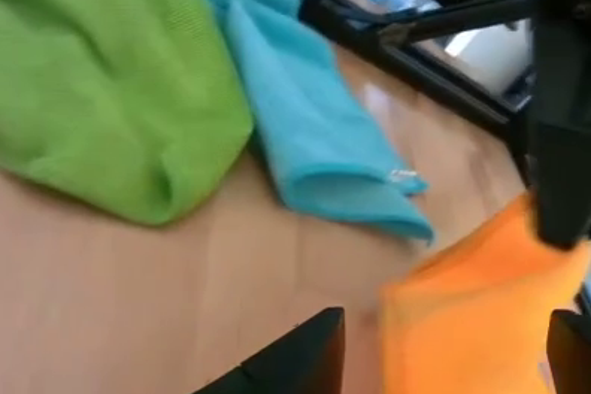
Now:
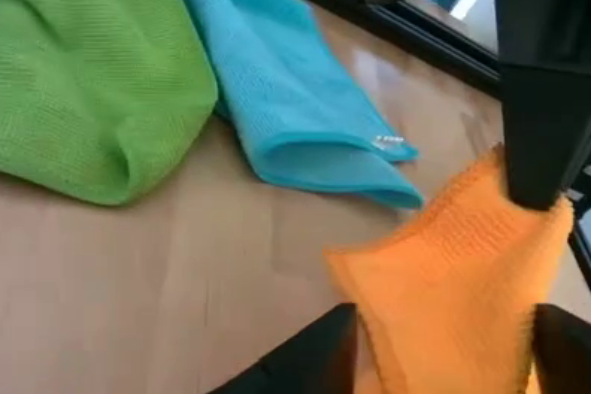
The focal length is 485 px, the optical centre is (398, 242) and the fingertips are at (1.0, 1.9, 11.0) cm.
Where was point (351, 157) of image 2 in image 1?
[369, 188]
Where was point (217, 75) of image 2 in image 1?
[251, 107]
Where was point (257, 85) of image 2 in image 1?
[288, 118]
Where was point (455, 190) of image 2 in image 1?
[490, 229]
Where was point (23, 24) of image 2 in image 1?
[80, 54]
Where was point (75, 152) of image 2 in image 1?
[123, 174]
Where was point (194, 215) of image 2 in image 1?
[227, 238]
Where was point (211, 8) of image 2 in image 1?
[246, 44]
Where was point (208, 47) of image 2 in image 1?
[244, 80]
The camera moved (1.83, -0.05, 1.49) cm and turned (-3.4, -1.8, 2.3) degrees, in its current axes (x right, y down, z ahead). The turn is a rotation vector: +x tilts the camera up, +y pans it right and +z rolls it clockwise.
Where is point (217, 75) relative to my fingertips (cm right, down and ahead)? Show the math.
Same point in image 1: (251, 107)
Lens distortion: small
With the camera's turn undone = (251, 107) rotated by (3.4, 1.8, -2.3) degrees = (259, 83)
Disparity in x = 259 - 217 = 42 px
Pixels from centre = 259 - 398 = -139 px
Depth = (focal length * move right - pixels from centre * move ahead) / disparity = (485 * 1.83 - (-139) * 1.49) / 42 = (887.55 - (-207.11)) / 42 = 1094.66 / 42 = 26.1 cm
Right of the camera = (x - centre x) * depth / focal length = (217 - 398) * 26.1 / 485 = -9.7 cm
Down from the camera = (y - centre y) * depth / focal length = (75 - 242) * 26.1 / 485 = -9.0 cm
Offset = (right, down, depth) - fingertips = (-9.7, -9.0, 26.1) - (1.0, 1.9, 11.0) = (-10.7, -10.9, 15.1) cm
Between the fingers? no
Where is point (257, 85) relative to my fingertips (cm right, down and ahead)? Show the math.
Same point in image 1: (288, 118)
Lens distortion: small
With the camera's turn undone = (288, 118) rotated by (3.4, 1.8, -2.3) degrees = (297, 92)
Disparity in x = 297 - 257 = 40 px
Pixels from centre = 297 - 398 = -101 px
Depth = (focal length * move right - pixels from centre * move ahead) / disparity = (485 * 1.83 - (-101) * 1.49) / 40 = (887.55 - (-150.49)) / 40 = 1038.04 / 40 = 26.0 cm
Right of the camera = (x - centre x) * depth / focal length = (257 - 398) * 26.0 / 485 = -7.6 cm
Down from the camera = (y - centre y) * depth / focal length = (85 - 242) * 26.0 / 485 = -8.4 cm
Offset = (right, down, depth) - fingertips = (-7.6, -8.4, 26.0) - (1.0, 1.9, 11.0) = (-8.6, -10.3, 15.0) cm
Between the fingers? no
